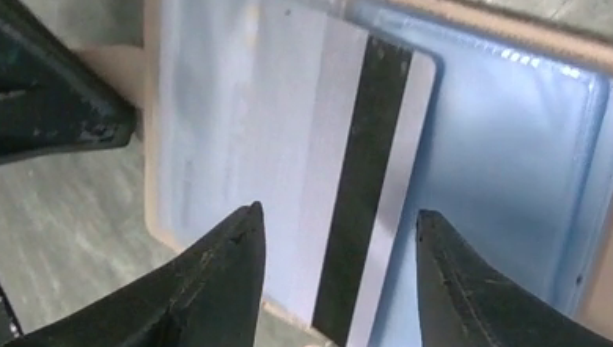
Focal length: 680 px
> In this picture, how far from the camera is the surface at 429,33? No need to be exact.
Somewhere near 152 millimetres.
> Say the depth of the surface at 197,71. No need to be exact.
Depth: 202 millimetres.
> Estimate how far the surface at 604,253 lies from the surface at 502,313 in the physical scene. No need to be exact.
Around 67 millimetres.
> If you measured straight from the surface at 131,157 to the surface at 544,283 with a ruler, what would you get? No need to be exact.
roughly 158 millimetres
> Which has the larger depth value, the surface at 604,253 or the surface at 131,157?
the surface at 131,157
> Can you tell how far the surface at 544,283 is from the camera? No need to be exact.
147 millimetres, roughly.
> Estimate the camera's range to the surface at 502,313. No need to be exact.
Depth: 87 millimetres.
